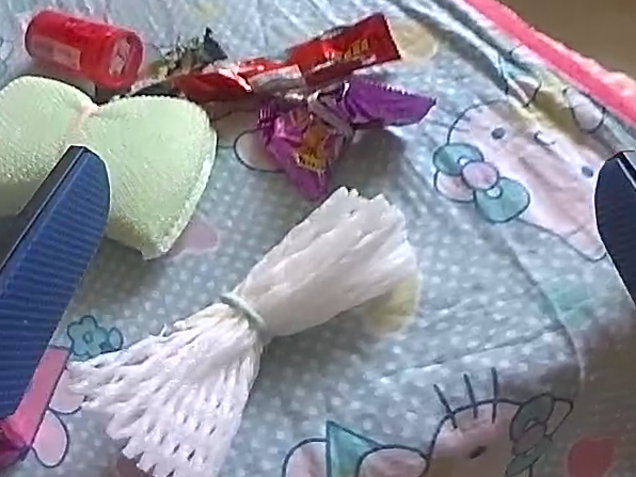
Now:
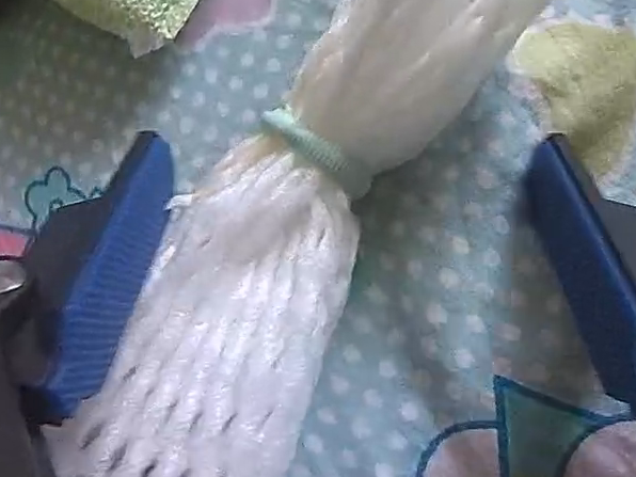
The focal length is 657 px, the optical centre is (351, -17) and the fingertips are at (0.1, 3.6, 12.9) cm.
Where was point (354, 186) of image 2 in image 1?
[266, 339]
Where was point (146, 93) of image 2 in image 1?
[144, 280]
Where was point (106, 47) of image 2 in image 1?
[121, 253]
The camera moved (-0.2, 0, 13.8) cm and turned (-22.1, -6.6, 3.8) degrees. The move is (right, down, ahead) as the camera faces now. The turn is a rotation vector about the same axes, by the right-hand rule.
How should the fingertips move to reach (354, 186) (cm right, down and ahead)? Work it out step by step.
Match in image 1: (266, 339)
Lens distortion: too large to triangulate
Estimated depth ≈ 11.5 cm
Right of the camera ≈ 0.0 cm
Down from the camera ≈ 3.7 cm
Offset = (right, down, depth) − fingertips = (0.0, 3.7, 11.5) − (0.1, 3.6, 12.9) = (-0.1, 0.1, -1.4) cm
Between the fingers? yes
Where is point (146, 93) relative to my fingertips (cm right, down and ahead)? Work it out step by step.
Match in image 1: (144, 280)
Lens distortion: too large to triangulate
Estimated depth ≈ 15.2 cm
Right of the camera ≈ -5.0 cm
Down from the camera ≈ 2.7 cm
Offset = (right, down, depth) − fingertips = (-5.0, 2.7, 15.2) − (0.1, 3.6, 12.9) = (-5.1, -0.9, 2.3) cm
Between the fingers? no
